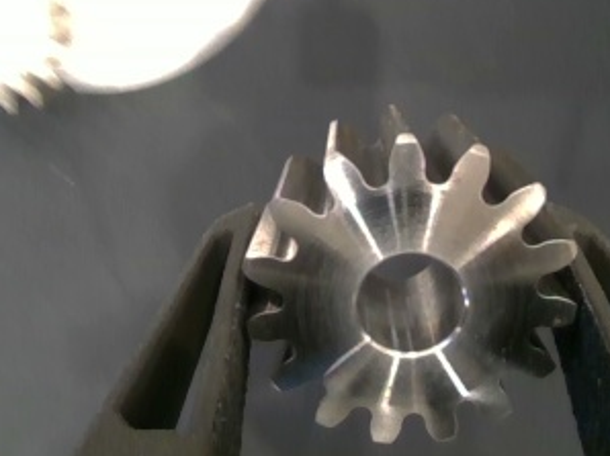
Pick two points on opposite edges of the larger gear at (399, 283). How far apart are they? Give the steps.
Real span ≈ 4.7 cm
Endpoints: (261, 225), (538, 342)
Span in pixels = sqrt((538 - 261)^2 + (342 - 225)^2) = 301 px
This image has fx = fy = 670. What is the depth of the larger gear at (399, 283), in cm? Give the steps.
Depth = focal length * real span / span in pixels = 670 * 4.7 / 301 = 10.5 cm
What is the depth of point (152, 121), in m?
0.23
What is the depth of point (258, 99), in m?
0.23
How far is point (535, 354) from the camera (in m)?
0.10
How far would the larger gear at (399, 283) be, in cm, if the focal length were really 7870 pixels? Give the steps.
Depth = focal length * real span / span in pixels = 7870 * 4.7 / 301 = 122.9 cm
